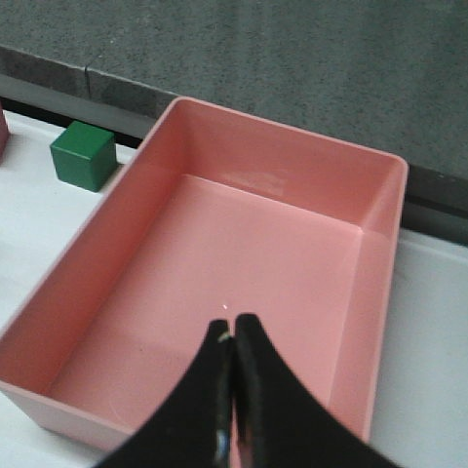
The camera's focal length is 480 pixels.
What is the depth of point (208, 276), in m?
0.469
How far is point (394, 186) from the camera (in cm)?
46.3
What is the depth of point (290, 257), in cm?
49.5
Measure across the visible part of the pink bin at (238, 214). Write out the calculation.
Real size: about 24.4 cm
Opposite edges: (59, 260), (385, 308)
Size in pixels = sqrt((385 - 59)^2 + (308 - 260)^2) = 330 px
